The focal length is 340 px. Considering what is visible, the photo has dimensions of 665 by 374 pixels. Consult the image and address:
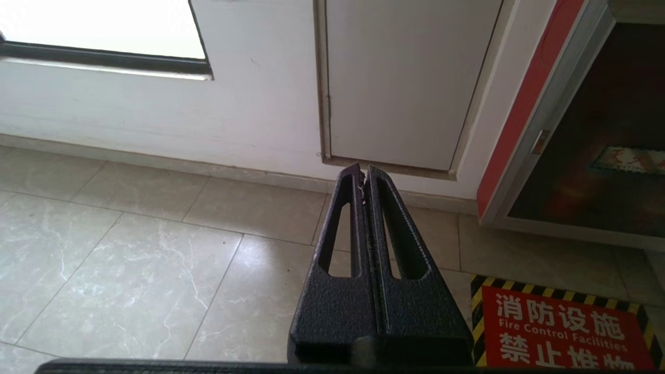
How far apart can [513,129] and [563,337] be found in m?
0.722

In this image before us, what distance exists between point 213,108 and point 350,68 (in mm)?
584

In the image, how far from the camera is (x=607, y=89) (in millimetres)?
820

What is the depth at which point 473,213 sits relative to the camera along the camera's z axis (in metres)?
1.434

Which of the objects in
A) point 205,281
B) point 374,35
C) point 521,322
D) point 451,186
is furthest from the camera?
point 451,186

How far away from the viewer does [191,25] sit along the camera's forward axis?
1194 mm

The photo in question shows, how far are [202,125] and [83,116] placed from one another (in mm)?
602

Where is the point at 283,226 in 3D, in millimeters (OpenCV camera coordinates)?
(-209, 148, 1435)

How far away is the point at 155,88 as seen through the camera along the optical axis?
1.334 meters

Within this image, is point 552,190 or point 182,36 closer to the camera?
point 552,190

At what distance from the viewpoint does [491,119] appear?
3.744 feet

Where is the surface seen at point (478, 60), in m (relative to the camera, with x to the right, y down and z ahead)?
(0.456, -0.412, 1.047)

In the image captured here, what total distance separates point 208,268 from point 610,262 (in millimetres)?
1565

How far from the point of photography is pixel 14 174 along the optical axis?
65.45 inches

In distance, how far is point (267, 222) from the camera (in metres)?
1.451

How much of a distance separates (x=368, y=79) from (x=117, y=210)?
1.233m

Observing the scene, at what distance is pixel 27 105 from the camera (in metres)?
1.550

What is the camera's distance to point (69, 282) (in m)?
1.293

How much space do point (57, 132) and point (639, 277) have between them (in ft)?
8.593

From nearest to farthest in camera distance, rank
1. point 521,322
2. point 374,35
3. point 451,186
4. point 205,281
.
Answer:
1. point 374,35
2. point 521,322
3. point 205,281
4. point 451,186

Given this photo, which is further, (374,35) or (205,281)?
(205,281)

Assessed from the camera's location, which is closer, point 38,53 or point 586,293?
point 586,293

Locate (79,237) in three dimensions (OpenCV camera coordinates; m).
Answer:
(-1.079, 0.195, 1.416)
